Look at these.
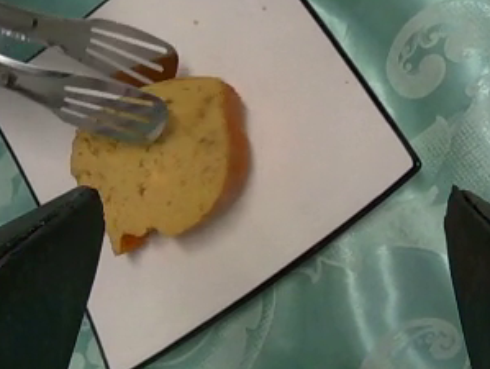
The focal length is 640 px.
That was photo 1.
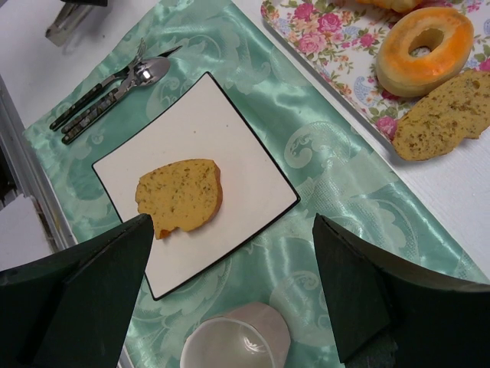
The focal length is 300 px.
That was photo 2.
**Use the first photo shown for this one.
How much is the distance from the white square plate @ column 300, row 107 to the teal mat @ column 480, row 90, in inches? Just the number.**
3.9

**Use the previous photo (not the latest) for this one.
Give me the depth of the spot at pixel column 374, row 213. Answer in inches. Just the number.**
13.8

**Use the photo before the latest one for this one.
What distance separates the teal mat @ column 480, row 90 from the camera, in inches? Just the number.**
13.1

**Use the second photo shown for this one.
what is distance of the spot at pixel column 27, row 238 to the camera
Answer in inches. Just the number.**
18.3

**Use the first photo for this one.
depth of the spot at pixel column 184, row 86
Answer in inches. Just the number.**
14.8

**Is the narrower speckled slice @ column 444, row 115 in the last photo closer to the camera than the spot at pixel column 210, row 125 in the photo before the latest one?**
yes

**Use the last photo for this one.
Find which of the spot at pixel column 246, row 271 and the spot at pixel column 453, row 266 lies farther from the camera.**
spot at pixel column 246, row 271

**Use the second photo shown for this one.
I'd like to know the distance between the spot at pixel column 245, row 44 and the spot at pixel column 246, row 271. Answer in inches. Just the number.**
11.8

